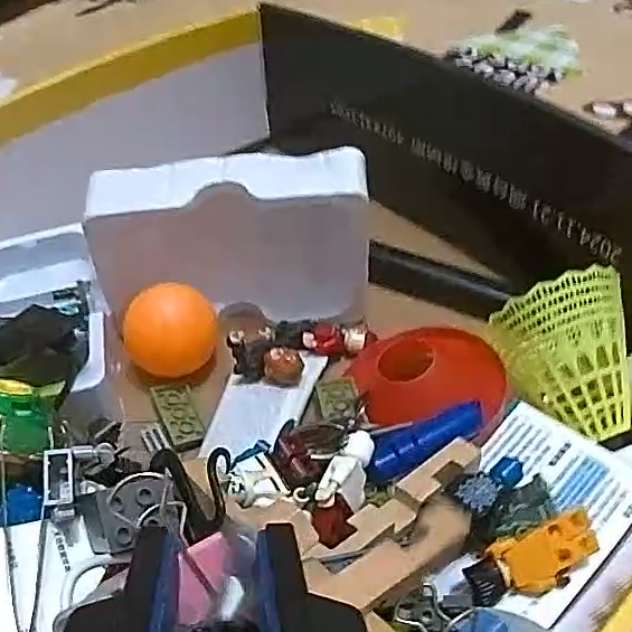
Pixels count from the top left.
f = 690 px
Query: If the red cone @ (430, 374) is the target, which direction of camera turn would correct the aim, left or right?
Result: right
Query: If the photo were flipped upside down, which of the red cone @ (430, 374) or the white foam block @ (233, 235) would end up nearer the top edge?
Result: the red cone
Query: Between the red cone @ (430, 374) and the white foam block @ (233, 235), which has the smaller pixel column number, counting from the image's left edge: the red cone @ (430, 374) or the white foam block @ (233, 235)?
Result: the white foam block
